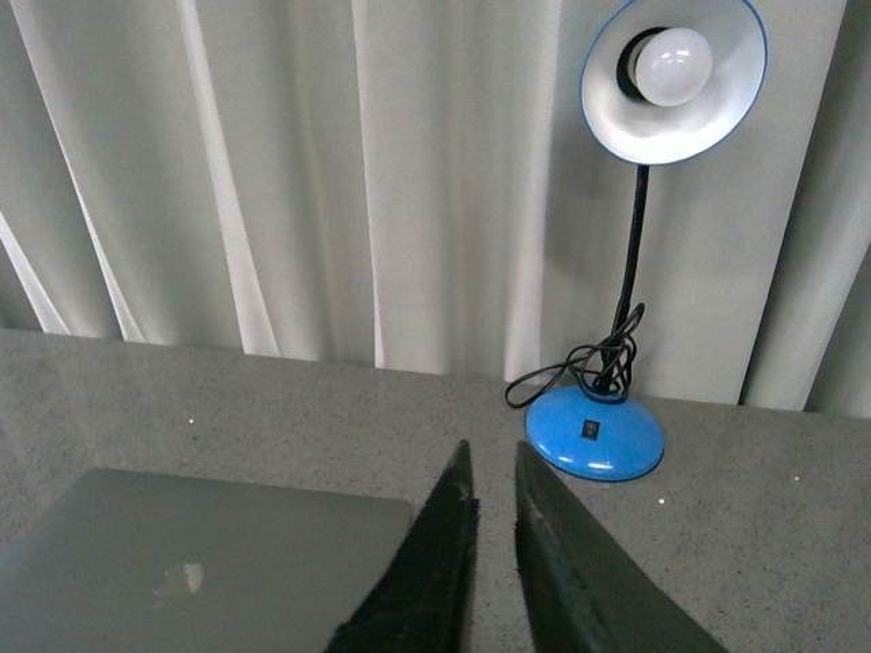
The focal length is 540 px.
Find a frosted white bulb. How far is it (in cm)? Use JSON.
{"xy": [675, 61], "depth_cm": 35.4}
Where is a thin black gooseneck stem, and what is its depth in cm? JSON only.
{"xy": [603, 384], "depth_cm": 57.2}
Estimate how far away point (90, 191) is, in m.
0.601
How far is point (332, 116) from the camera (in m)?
0.559
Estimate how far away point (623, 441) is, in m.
0.523
